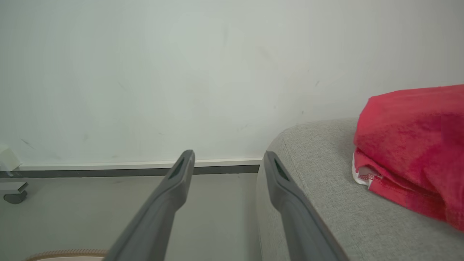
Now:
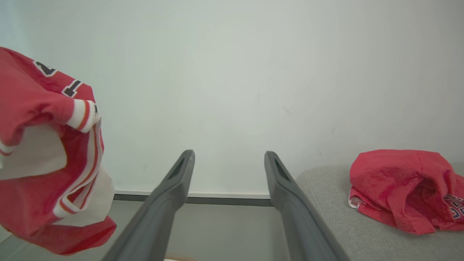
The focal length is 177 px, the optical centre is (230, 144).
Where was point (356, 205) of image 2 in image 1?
[367, 180]
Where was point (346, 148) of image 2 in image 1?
[332, 101]
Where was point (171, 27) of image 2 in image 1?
out of view
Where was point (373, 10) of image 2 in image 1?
out of view
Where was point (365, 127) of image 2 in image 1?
[358, 73]
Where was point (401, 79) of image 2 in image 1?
[408, 8]
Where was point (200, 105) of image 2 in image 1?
[138, 43]
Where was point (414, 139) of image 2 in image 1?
hidden
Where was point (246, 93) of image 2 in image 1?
[203, 22]
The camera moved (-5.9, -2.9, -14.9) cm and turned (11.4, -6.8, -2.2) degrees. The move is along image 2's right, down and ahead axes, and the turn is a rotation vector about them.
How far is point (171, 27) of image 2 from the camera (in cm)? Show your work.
In image 1: out of view, so can't triangulate
Depth ≈ 58.9 cm
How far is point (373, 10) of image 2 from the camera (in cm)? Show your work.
In image 1: out of view, so can't triangulate
Depth ≈ 49.2 cm
